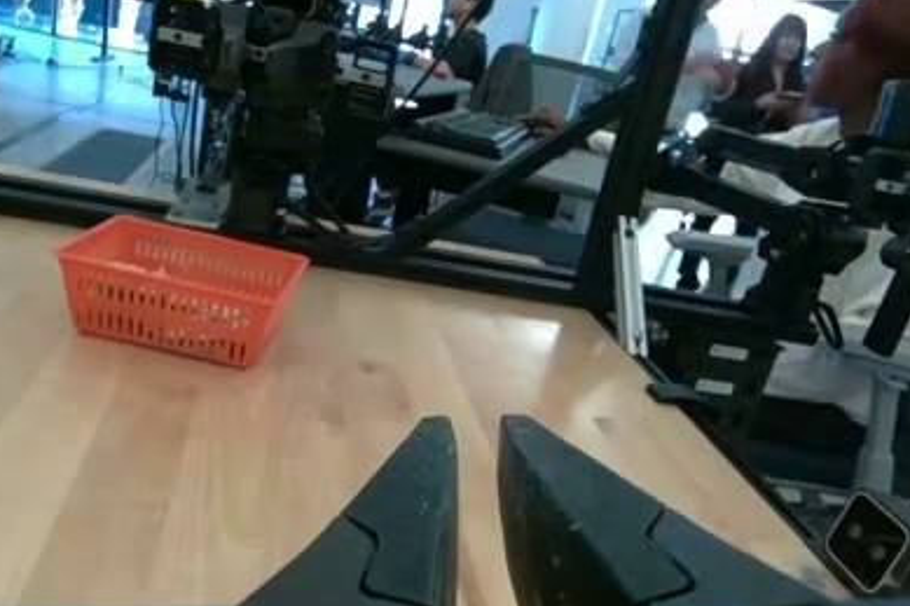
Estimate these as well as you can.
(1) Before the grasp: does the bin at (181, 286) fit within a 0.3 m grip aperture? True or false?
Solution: True.
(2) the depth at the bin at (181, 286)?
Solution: Maybe 0.481 m.
